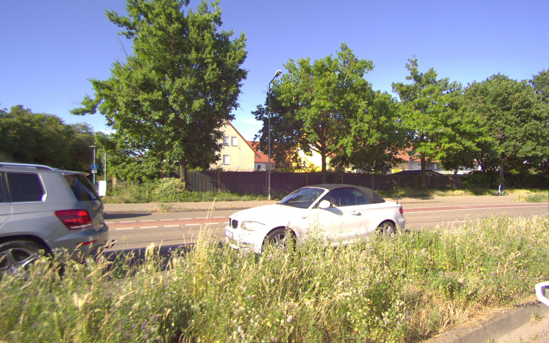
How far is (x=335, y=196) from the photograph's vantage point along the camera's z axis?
626cm

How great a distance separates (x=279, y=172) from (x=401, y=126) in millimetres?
12502

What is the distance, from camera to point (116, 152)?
20545mm

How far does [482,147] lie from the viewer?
90.6ft

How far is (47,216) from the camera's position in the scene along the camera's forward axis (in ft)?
12.2

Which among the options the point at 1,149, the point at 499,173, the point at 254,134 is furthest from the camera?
the point at 499,173

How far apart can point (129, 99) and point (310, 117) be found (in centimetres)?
1047

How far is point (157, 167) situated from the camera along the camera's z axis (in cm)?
1957

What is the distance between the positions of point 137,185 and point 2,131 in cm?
2190

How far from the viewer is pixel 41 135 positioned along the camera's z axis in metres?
35.8

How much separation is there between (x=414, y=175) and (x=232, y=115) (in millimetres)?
22368

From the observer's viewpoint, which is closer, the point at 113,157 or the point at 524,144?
the point at 113,157

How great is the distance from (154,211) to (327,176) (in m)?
16.3

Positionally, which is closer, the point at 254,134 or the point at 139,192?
the point at 139,192

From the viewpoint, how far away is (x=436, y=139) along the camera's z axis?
85.6 feet

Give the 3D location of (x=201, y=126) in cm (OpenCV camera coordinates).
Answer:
(-477, -285, 1779)

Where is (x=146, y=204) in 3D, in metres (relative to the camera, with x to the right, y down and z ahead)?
(-7.22, 1.65, 15.69)

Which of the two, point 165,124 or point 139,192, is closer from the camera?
point 165,124

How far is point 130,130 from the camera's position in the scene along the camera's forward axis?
1970 centimetres

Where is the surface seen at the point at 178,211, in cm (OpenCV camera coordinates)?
(-479, 180, 1375)

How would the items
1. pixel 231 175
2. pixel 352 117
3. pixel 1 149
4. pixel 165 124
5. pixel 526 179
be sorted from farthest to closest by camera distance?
pixel 526 179, pixel 1 149, pixel 231 175, pixel 352 117, pixel 165 124

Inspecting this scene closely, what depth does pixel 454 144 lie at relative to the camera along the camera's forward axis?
80.6 feet

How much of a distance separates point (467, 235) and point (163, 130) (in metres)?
16.2
